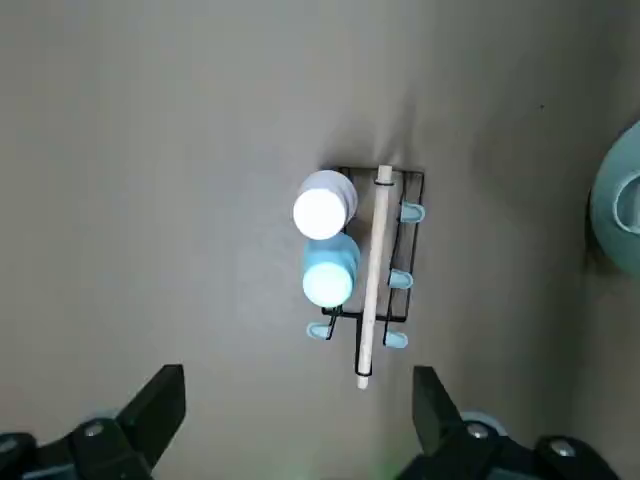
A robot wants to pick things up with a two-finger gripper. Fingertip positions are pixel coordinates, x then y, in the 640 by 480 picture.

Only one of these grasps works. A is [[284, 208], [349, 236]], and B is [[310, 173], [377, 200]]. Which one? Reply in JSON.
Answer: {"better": "A", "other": "slips"}

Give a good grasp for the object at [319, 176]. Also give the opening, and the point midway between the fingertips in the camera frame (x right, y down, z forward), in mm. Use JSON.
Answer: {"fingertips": [[289, 194], [356, 214]], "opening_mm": 78, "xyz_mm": [1, -47, 439]}

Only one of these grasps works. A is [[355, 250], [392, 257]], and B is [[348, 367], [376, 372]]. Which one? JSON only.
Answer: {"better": "A", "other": "off_balance"}

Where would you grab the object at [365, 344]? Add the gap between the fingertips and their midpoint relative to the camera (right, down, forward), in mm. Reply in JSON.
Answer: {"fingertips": [[357, 275], [387, 277]], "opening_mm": 35, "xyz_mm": [58, 35, 445]}

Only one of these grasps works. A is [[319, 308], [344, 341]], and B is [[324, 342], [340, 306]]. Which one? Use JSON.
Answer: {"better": "B", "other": "blocked"}

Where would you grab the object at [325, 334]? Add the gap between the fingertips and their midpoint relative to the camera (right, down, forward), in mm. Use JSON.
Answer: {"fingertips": [[317, 342], [331, 301]], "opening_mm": 61, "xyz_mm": [4, 99, 504]}

